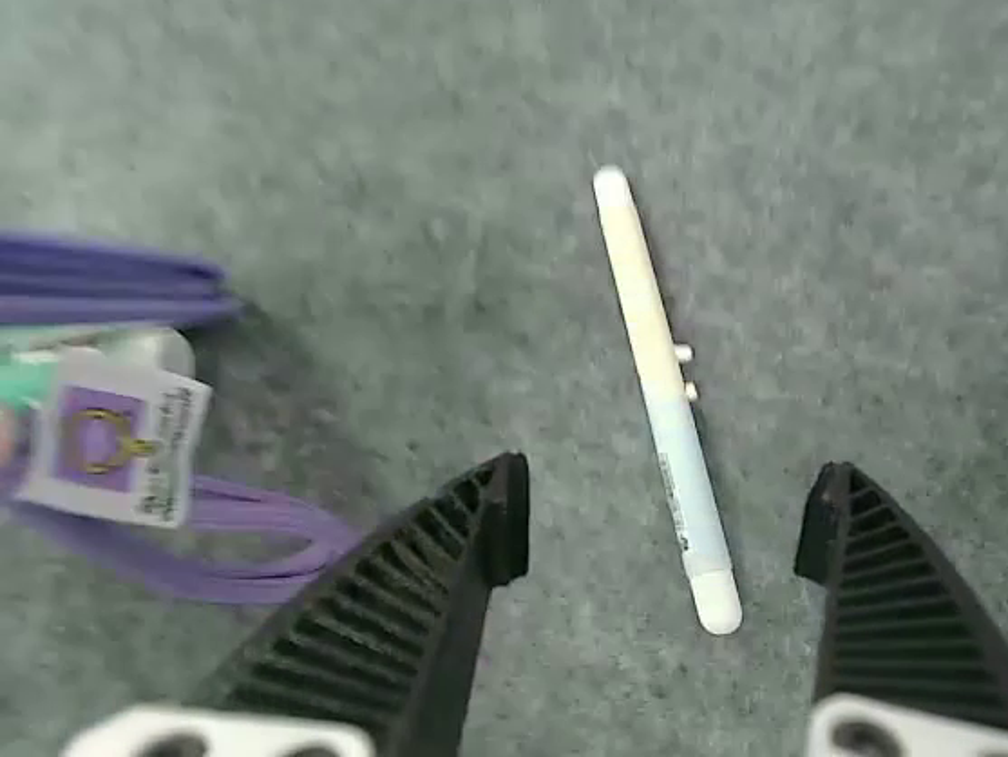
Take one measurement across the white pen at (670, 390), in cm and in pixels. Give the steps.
True span: about 14.6 cm
Endpoints: (616, 167), (730, 633)
Span in the image = sqrt((730 - 616)^2 + (633 - 167)^2) = 480 px
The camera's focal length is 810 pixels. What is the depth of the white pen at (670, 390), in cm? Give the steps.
Depth = focal length * true span / span in the image = 810 * 14.6 / 480 = 24.6 cm
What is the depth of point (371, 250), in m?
0.265
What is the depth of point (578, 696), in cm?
21.0
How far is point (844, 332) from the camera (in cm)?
24.8
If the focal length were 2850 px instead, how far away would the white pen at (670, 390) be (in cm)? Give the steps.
Depth = focal length * true span / span in the image = 2850 * 14.6 / 480 = 86.7 cm
